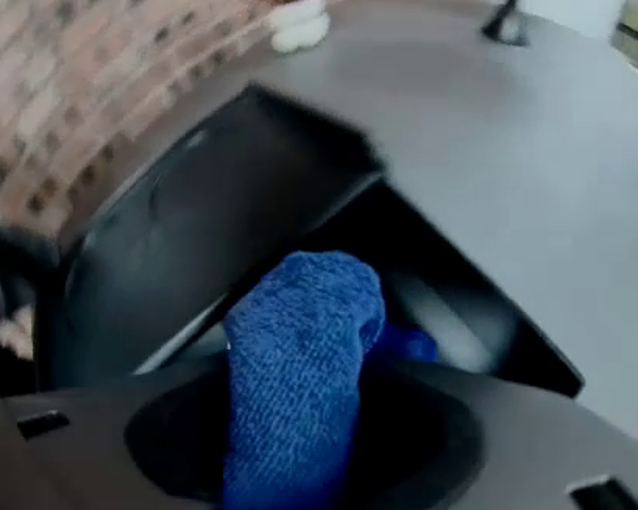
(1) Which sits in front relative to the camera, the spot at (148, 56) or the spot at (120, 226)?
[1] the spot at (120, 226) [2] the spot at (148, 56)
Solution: 1
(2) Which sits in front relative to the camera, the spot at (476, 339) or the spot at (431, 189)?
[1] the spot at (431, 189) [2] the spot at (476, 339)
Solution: 2
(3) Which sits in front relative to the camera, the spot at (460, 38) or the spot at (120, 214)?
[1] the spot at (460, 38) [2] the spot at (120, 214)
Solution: 2
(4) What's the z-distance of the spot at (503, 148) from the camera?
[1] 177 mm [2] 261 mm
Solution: 1
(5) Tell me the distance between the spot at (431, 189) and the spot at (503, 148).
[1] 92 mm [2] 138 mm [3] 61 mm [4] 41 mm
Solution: 1
